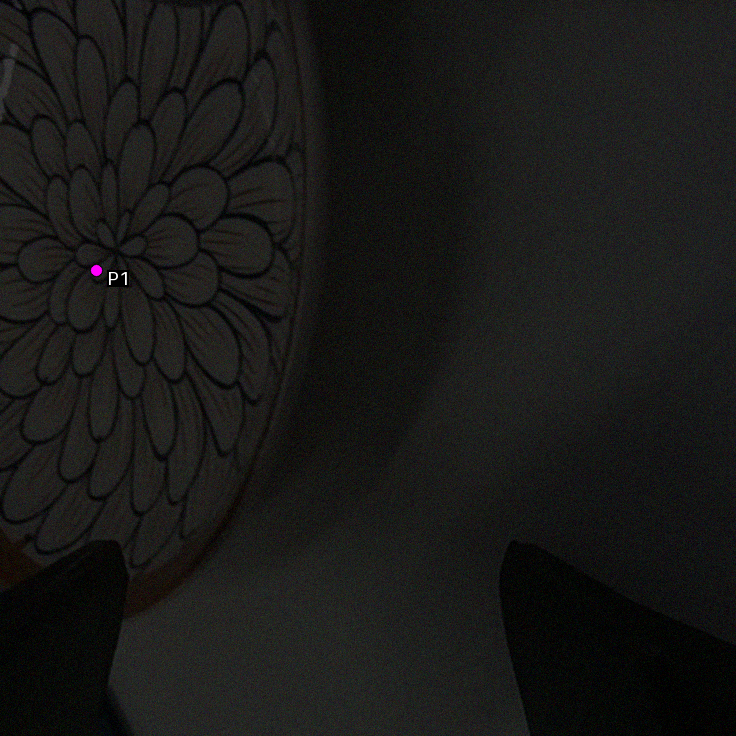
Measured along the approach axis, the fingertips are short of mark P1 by 10.9 cm.
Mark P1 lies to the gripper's left.
